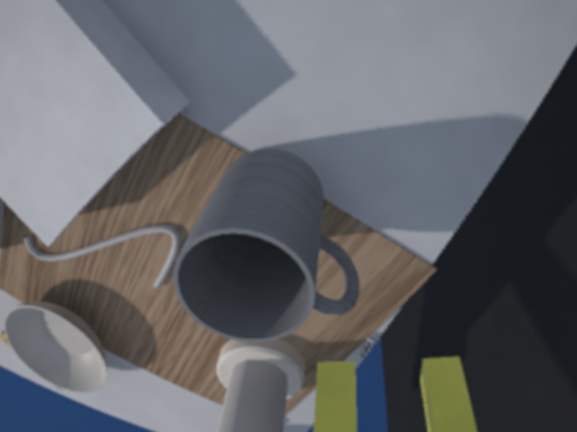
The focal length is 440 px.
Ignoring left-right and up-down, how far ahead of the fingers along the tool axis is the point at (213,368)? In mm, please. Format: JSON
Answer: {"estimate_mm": 207}
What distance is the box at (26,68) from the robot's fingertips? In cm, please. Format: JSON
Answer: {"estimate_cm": 28.4}
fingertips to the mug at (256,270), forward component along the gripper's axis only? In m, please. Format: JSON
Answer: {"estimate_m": 0.163}
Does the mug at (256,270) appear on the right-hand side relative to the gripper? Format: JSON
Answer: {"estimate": false}
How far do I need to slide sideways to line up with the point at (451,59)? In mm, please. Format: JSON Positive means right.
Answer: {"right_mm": 59}
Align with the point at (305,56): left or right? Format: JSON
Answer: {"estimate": "left"}
